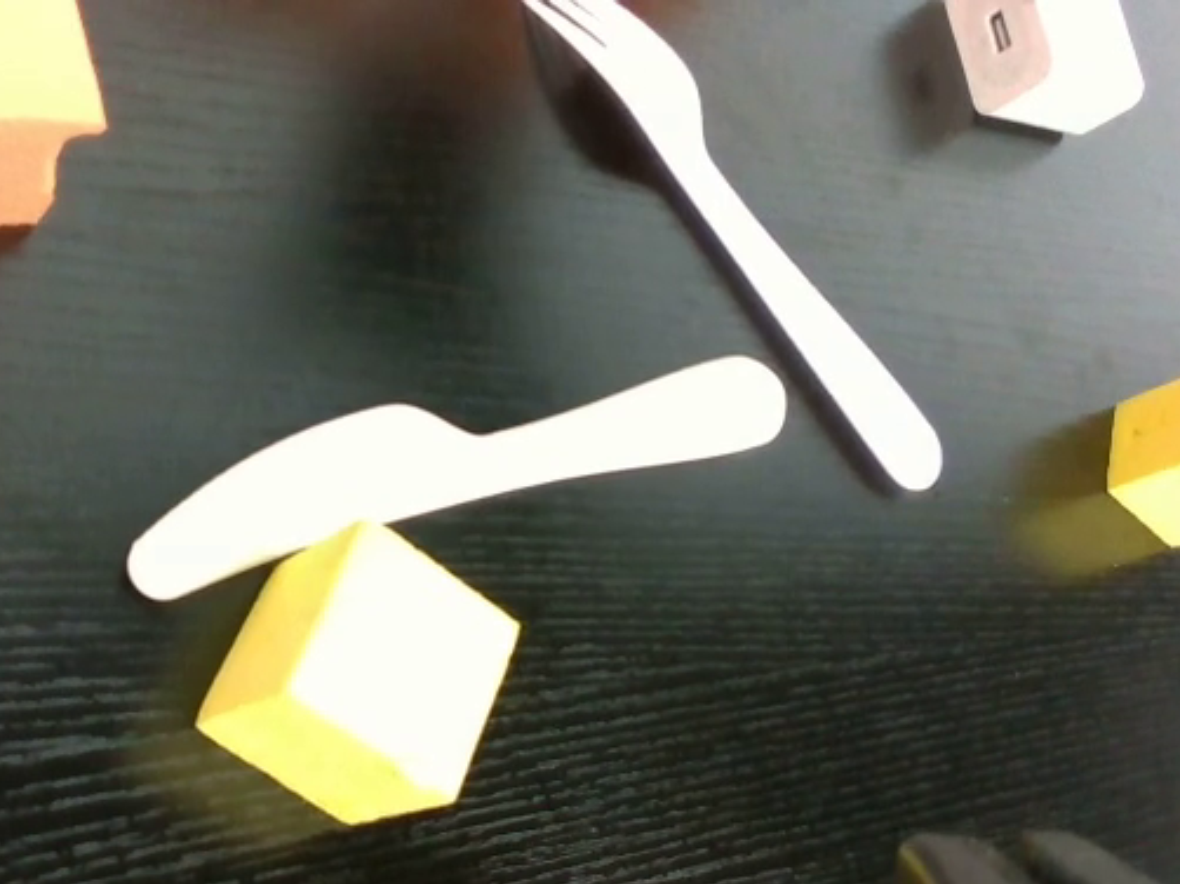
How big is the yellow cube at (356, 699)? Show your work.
Actual span ≈ 4.9 cm
Opposite edges: (304, 798), (429, 561)
Span in the image = √((429 - 304)² + (798 - 561)²) = 268 px
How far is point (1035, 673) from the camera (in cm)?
39.0
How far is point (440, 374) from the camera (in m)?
0.302
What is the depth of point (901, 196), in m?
0.423
